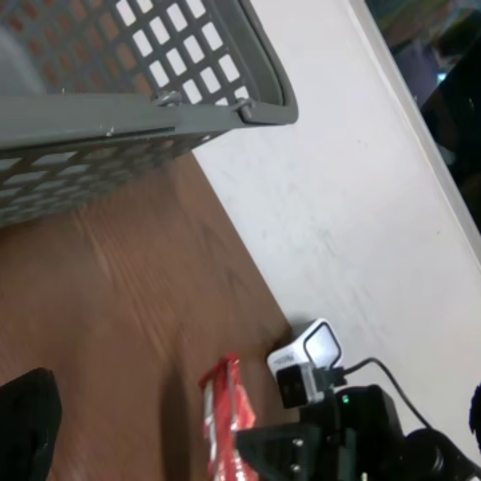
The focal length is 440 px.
Relative to the gripper, is the grey lattice basket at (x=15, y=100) on the left?
A) Yes B) No
A) Yes
Would the gripper still be short of the grey lattice basket after advancing 0.03 meters in the direction it points?
A) No B) Yes
B) Yes
Up-down offset from the TCP line to the grey lattice basket, per the wrist camera?
A) 0.054 meters down B) 0.054 meters up
B) 0.054 meters up
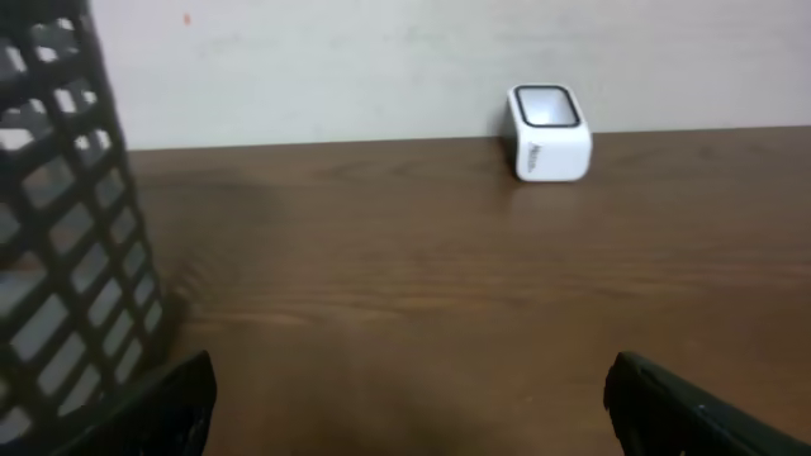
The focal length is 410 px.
Relative to the gripper, is the grey lattice basket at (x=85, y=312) on the left?
A) Yes B) No
A) Yes
Would the gripper still be short of the grey lattice basket after advancing 0.05 meters in the direction it points?
A) No B) Yes
B) Yes
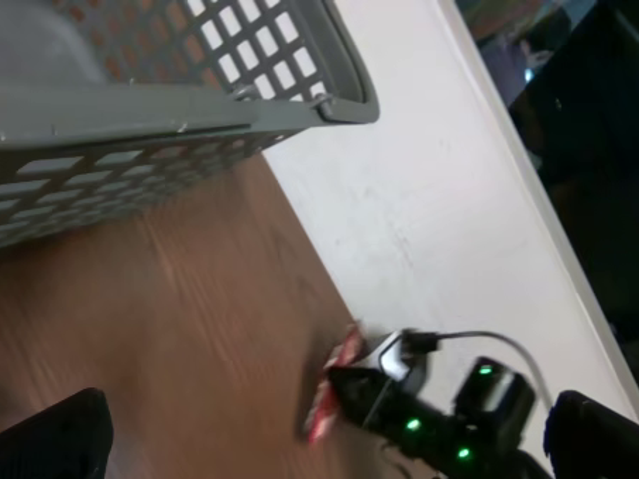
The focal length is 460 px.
Relative to the gripper, is the grey lattice basket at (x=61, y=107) on the left?
A) Yes B) No
A) Yes
Would the gripper still be short of the grey lattice basket after advancing 0.02 meters in the direction it points?
A) Yes B) No
A) Yes
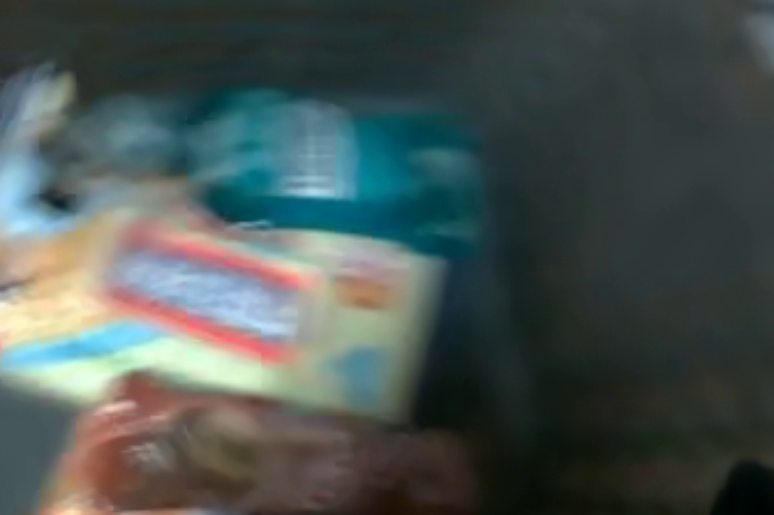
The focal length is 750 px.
Relative to the gripper, is the snack packet at (x=183, y=449) on the left?
A) No B) Yes
B) Yes
Would the gripper still be short of the snack packet at (x=183, y=449) after advancing 0.11 meters in the direction it points?
A) Yes B) No
A) Yes
